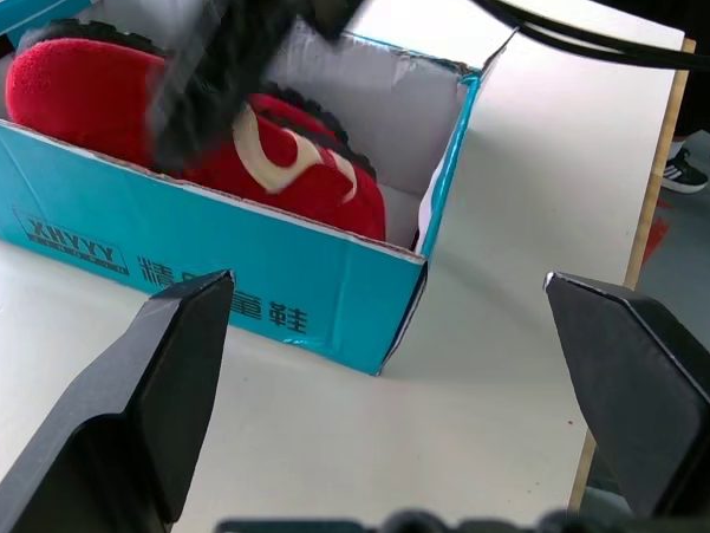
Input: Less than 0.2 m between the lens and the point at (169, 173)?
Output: Yes
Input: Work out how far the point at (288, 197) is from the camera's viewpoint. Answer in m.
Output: 0.195 m
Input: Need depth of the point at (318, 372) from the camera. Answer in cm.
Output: 20.4 cm
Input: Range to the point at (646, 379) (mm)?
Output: 70 mm
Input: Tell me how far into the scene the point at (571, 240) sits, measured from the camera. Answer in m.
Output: 0.281 m
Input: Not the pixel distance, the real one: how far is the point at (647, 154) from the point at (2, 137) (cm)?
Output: 39.8 cm
